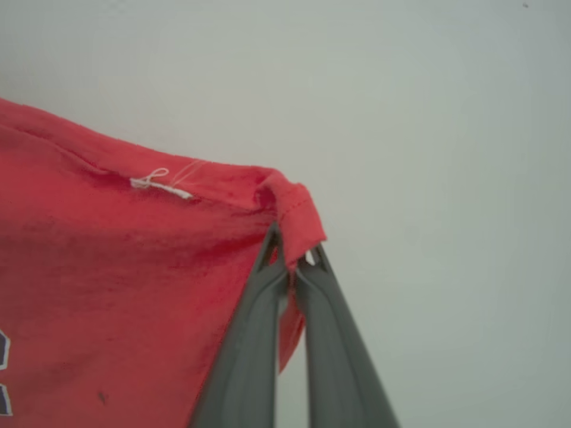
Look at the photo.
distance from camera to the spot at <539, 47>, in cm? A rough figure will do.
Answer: Around 26 cm.
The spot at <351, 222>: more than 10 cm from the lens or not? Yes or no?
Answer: Yes.
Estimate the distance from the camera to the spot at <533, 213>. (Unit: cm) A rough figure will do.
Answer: Around 27 cm.
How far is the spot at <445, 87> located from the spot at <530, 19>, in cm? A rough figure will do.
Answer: Around 11 cm.
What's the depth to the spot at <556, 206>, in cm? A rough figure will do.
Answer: Around 27 cm.
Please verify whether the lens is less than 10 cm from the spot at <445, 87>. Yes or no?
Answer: No.
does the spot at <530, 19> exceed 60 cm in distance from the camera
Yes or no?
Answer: No.
